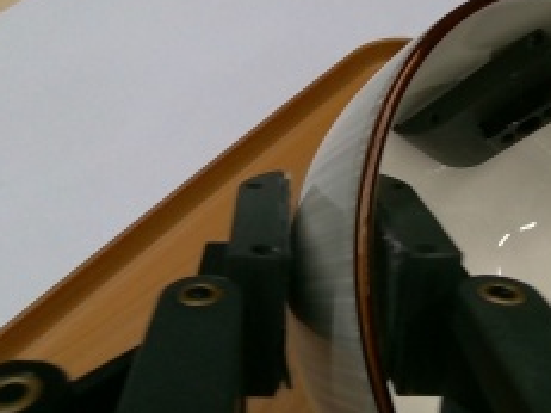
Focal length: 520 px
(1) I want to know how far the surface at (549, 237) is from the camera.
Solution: 16.9 centimeters
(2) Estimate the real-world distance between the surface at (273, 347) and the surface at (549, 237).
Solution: 12.8 centimeters
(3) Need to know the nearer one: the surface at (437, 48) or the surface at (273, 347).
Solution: the surface at (273, 347)
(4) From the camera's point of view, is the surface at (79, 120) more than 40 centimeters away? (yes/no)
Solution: no
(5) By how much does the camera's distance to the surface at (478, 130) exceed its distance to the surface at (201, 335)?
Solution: 6.7 centimeters
